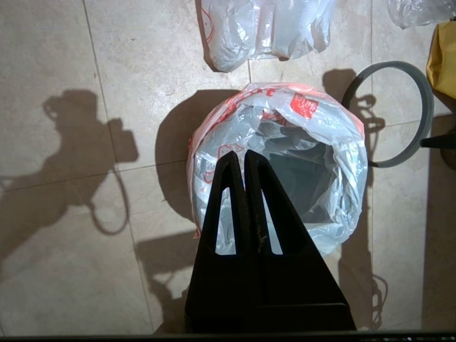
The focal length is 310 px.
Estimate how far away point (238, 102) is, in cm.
39.7
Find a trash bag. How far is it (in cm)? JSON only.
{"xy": [254, 29], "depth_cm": 57.2}
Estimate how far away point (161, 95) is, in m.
0.648
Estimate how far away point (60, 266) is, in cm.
68.4
